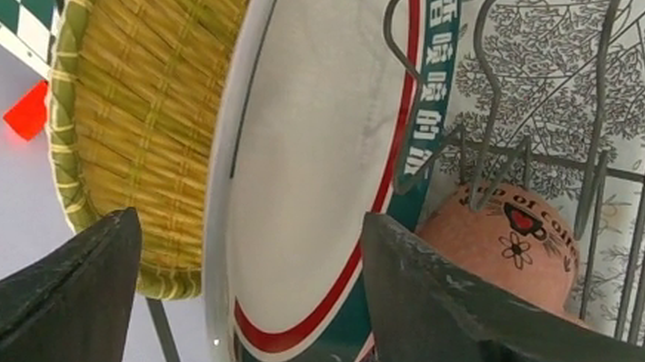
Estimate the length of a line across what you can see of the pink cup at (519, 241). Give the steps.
Real span ≈ 6.4 cm
Opposite edges: (443, 203), (579, 271)
Apparent span = √((579 − 443)² + (271 − 203)²) = 152 px
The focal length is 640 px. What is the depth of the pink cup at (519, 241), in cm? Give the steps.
Depth = focal length × real span / apparent span = 640 × 6.4 / 152 = 26.9 cm
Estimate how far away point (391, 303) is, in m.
0.113
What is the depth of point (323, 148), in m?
0.242
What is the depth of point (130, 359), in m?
0.509
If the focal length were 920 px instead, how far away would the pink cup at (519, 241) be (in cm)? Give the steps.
Depth = focal length × real span / apparent span = 920 × 6.4 / 152 = 38.7 cm
